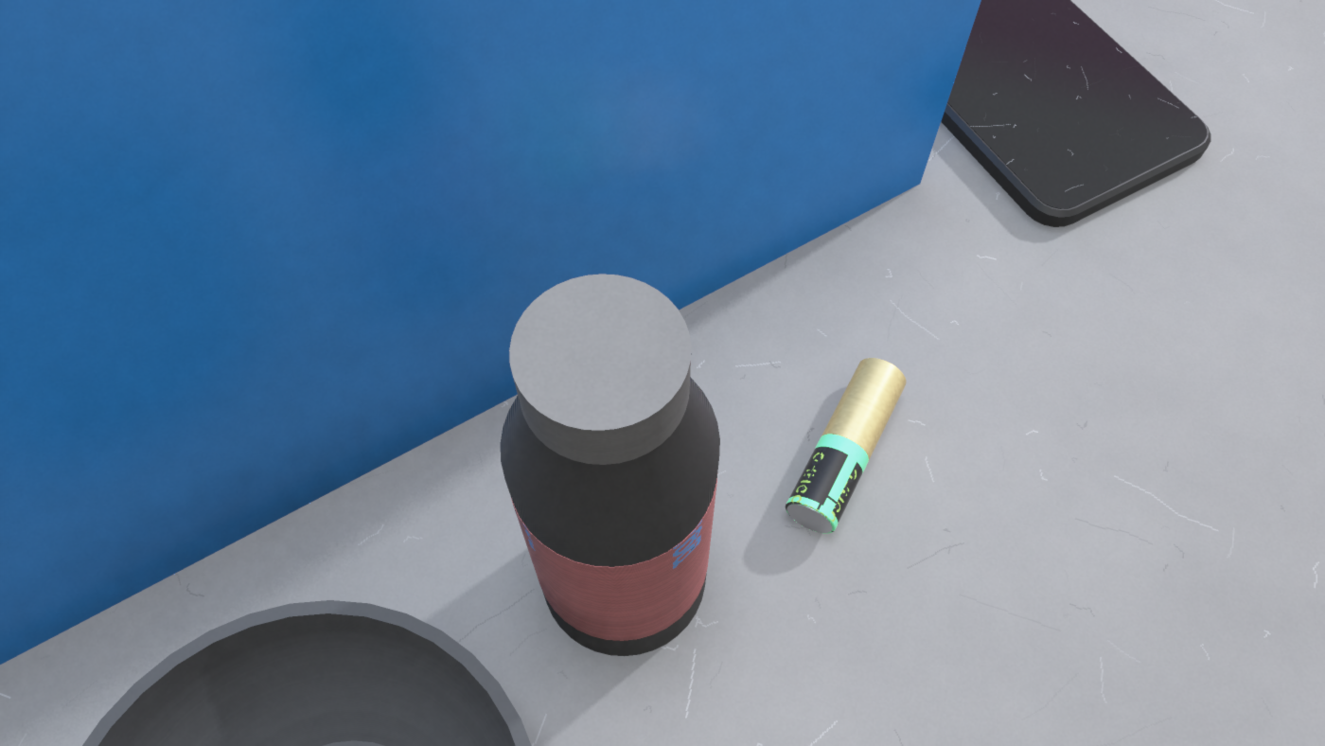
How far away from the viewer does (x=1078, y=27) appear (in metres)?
0.36

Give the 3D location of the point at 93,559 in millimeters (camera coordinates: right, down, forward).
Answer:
(-136, 44, 245)

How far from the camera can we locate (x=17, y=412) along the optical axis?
196 millimetres

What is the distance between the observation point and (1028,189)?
1.056ft

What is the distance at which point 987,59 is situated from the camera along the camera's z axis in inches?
13.77

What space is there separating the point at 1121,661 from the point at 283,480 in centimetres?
21.8

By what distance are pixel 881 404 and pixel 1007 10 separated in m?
0.17

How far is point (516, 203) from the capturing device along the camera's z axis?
9.01 inches

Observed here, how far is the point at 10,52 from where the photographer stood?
0.471 ft

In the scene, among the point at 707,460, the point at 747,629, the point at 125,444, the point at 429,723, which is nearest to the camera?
the point at 707,460

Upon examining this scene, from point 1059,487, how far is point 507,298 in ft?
0.52

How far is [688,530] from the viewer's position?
0.654ft

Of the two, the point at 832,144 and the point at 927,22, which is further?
the point at 832,144

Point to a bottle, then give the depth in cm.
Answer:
[611,462], 17.2 cm

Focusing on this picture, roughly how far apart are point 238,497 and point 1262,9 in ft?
1.25

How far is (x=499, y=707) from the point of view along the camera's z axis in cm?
21.6

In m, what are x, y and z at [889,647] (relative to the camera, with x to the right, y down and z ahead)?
(0.057, 0.069, 0.259)

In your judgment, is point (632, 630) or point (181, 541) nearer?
point (632, 630)
